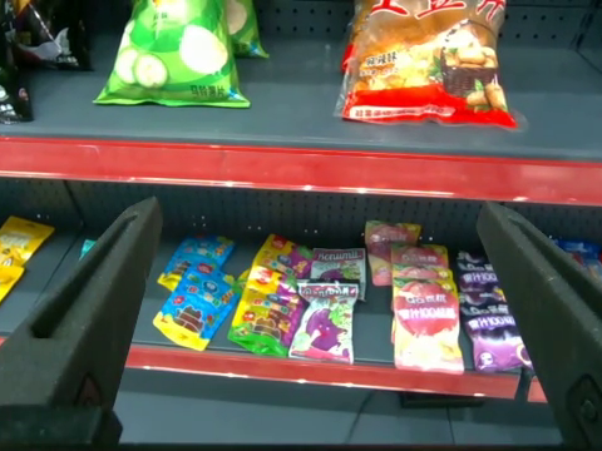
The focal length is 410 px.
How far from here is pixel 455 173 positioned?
39.1 centimetres

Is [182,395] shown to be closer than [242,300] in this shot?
No

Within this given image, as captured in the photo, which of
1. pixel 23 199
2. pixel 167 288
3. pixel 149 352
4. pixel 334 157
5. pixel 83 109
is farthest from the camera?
pixel 23 199

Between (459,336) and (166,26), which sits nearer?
(166,26)

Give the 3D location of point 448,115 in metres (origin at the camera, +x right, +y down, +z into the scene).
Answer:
(0.152, -0.113, 0.427)

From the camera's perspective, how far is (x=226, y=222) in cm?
87.2

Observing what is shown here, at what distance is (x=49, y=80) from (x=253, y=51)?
0.842 feet

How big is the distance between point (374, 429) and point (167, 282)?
1.931 ft

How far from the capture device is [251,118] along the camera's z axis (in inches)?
16.96

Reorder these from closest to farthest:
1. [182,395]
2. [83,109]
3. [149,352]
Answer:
[83,109] → [149,352] → [182,395]

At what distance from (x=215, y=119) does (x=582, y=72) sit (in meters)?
0.475

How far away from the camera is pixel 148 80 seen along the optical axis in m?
0.429

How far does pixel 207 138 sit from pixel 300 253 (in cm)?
46.2

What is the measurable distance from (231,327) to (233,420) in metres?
0.394

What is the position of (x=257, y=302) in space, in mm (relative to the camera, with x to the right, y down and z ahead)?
(-77, 138, 725)

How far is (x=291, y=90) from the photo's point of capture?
0.484 meters

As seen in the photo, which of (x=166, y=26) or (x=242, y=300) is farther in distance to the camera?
(x=242, y=300)

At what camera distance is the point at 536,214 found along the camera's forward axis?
811 mm

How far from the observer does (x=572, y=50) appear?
59.1cm

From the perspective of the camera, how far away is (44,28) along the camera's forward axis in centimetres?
49.2

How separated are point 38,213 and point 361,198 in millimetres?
692

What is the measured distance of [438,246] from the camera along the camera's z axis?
0.843 m

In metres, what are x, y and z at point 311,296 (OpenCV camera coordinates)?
(0.019, 0.127, 0.729)
